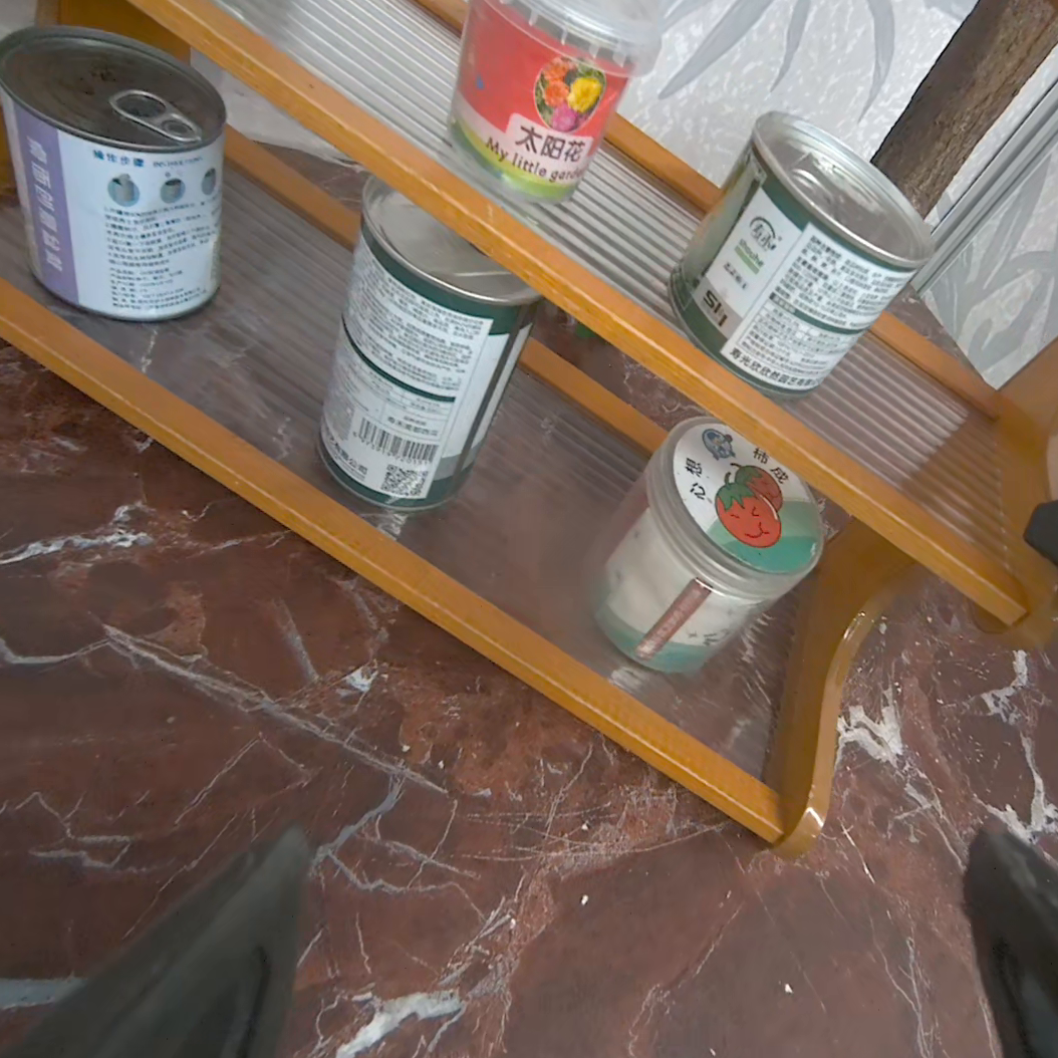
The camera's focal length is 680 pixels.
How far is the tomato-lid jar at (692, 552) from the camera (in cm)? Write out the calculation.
Real span ≈ 6.8 cm
Edge pixels: (637, 515), (769, 605)
Span in pixels = √((769 − 637)² + (605 − 515)²) = 160 px
Distance from the camera = focal length × real span / span in pixels = 680 × 6.8 / 160 = 28.9 cm
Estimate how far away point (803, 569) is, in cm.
28.2
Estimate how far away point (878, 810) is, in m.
0.364
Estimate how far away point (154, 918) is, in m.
0.210
